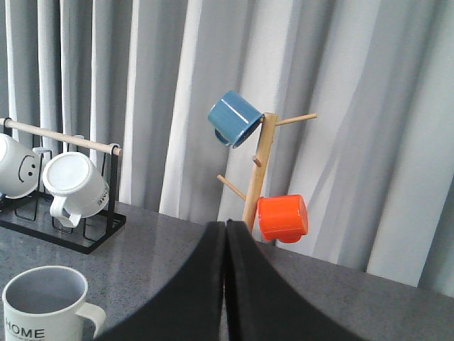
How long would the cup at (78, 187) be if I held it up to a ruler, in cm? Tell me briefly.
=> Around 11.4 cm, longest side.
